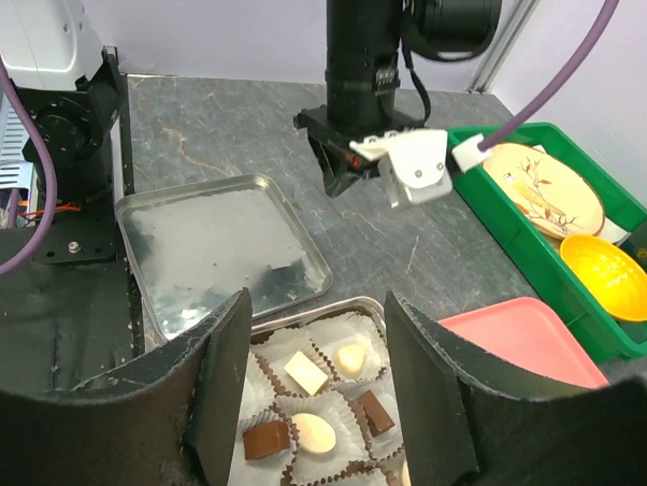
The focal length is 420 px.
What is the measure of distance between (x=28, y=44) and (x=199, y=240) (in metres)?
0.222

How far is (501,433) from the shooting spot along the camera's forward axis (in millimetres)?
55

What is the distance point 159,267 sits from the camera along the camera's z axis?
1.380 ft

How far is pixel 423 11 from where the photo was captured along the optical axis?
0.269 m

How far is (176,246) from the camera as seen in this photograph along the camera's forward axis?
17.36 inches

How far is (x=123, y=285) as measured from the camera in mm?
397

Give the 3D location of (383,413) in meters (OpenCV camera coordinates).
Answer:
(0.050, 0.143, 0.352)

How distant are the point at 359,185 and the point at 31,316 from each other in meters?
0.398

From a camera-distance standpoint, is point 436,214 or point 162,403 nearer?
point 162,403

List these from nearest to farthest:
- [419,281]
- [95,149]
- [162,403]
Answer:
[162,403] < [95,149] < [419,281]

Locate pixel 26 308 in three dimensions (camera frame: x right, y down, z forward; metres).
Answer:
(-0.256, 0.056, 0.358)

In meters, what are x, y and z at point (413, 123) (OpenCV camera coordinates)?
(0.074, -0.099, 0.346)

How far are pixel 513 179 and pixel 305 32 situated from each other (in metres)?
0.416

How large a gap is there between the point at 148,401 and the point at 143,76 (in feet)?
2.172

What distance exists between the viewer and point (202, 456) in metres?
0.088

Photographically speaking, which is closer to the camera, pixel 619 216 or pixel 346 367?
pixel 346 367

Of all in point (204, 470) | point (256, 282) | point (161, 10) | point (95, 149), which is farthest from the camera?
point (161, 10)

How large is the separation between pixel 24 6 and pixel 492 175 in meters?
0.575

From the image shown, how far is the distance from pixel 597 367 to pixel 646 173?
367 millimetres

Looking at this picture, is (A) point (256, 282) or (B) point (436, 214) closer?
(A) point (256, 282)

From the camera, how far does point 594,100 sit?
0.704m

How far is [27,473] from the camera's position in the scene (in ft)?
0.136

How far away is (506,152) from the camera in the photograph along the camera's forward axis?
66.3 cm
